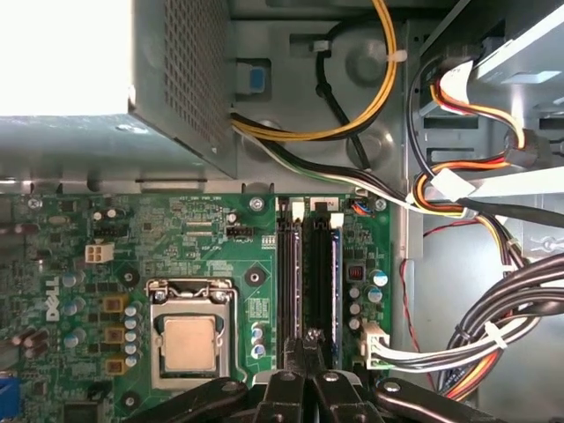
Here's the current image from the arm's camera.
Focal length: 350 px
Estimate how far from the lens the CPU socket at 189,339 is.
Around 20.1 cm
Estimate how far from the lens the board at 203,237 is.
Around 20.6 cm
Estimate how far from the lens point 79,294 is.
Around 20.6 cm
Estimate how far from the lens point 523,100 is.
Around 17.6 cm
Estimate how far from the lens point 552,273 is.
Around 14.2 cm
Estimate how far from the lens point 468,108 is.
Around 14.3 cm
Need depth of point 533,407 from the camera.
Around 22.8 cm
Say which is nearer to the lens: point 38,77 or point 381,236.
Point 38,77
